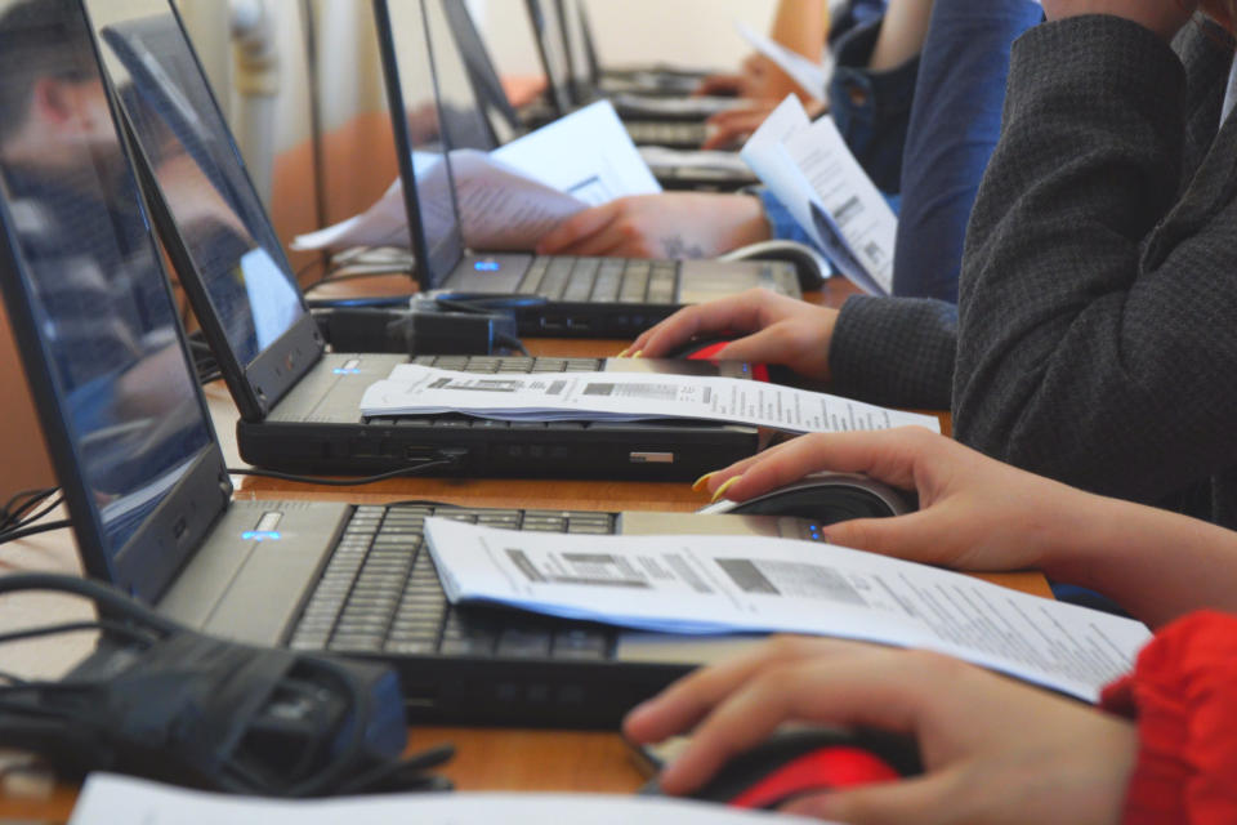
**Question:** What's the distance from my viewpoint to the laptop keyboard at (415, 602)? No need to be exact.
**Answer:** 29 in.

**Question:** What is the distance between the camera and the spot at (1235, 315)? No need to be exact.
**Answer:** 36 in.

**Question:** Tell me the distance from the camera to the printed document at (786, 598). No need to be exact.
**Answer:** 30 in.

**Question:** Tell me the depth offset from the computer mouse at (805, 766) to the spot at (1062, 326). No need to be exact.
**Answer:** 13 in.

